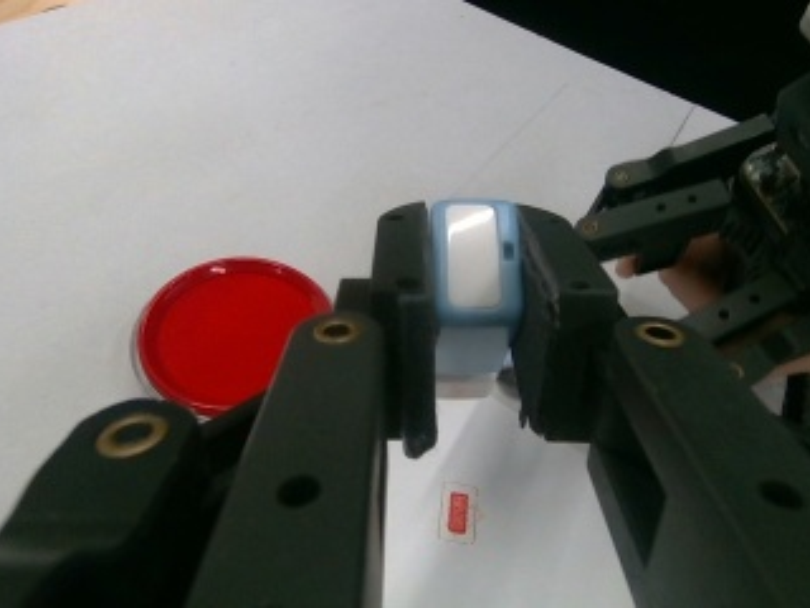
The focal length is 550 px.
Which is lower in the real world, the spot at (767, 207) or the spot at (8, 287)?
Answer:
The spot at (8, 287)
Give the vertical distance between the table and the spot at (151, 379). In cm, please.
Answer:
1.5 centimetres
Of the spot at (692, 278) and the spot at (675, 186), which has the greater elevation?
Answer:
The spot at (675, 186)
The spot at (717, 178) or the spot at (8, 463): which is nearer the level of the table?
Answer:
The spot at (8, 463)
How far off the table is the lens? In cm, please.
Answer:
19.8 centimetres
